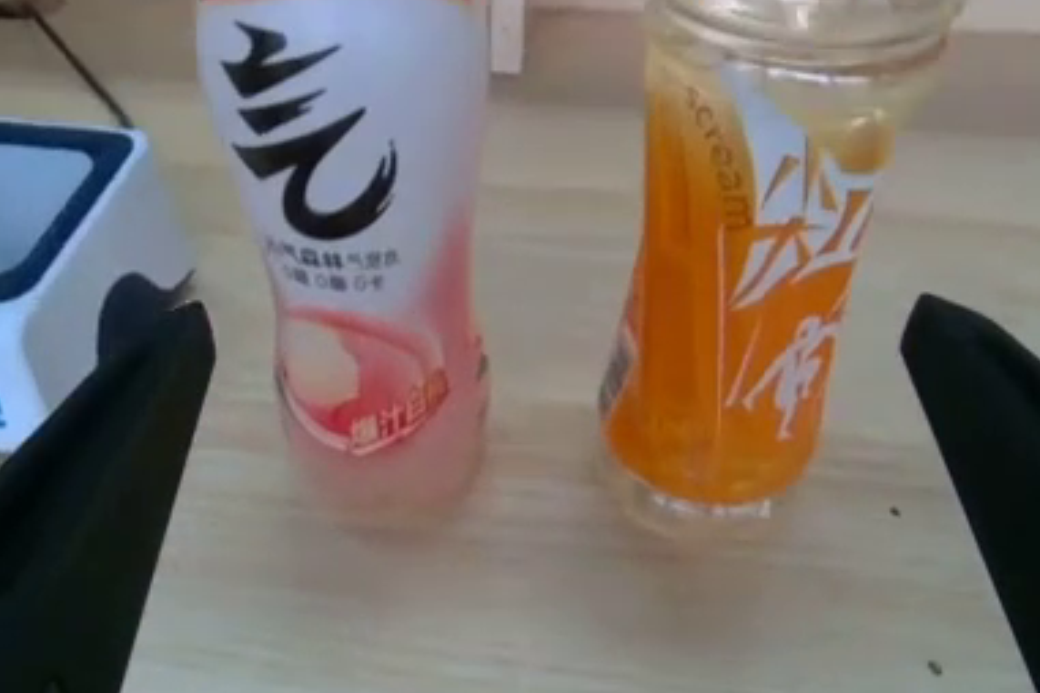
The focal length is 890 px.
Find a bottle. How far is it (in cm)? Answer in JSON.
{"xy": [342, 20], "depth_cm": 17.3}
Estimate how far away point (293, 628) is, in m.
0.261
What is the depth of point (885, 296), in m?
0.364
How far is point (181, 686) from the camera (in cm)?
24.9
